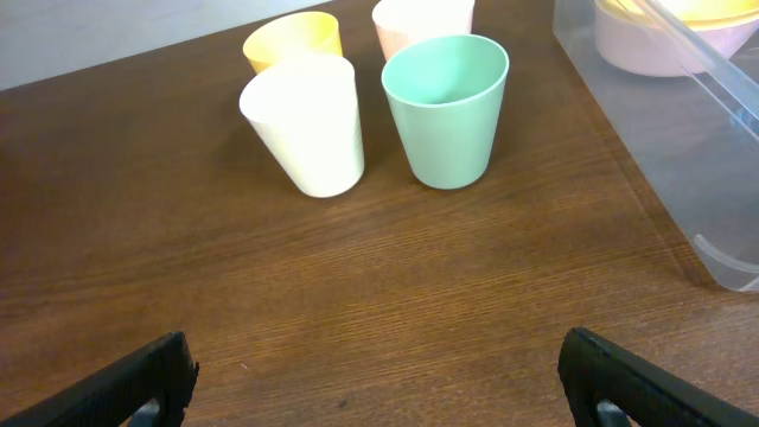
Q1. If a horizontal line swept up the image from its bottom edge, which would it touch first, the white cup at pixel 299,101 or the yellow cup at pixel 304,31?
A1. the white cup

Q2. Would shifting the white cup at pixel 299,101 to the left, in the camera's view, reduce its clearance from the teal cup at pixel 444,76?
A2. no

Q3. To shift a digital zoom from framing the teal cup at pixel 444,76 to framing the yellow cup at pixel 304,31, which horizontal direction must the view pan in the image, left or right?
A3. left

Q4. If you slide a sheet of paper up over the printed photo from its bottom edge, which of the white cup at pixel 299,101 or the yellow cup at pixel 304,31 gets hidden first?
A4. the white cup

